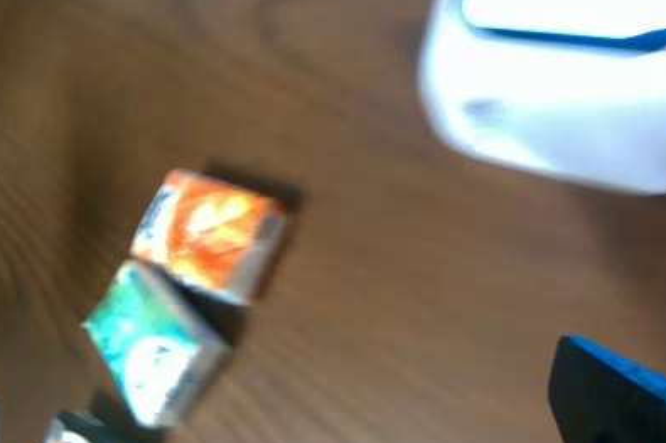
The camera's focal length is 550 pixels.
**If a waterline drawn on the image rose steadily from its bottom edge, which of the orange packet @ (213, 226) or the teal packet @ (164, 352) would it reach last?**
The orange packet

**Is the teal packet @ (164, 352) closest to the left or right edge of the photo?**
Left

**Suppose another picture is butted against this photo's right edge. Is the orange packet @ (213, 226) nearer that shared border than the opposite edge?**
No

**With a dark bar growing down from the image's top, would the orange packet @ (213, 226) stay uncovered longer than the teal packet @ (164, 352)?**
No

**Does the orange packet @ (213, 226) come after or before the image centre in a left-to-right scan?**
Before

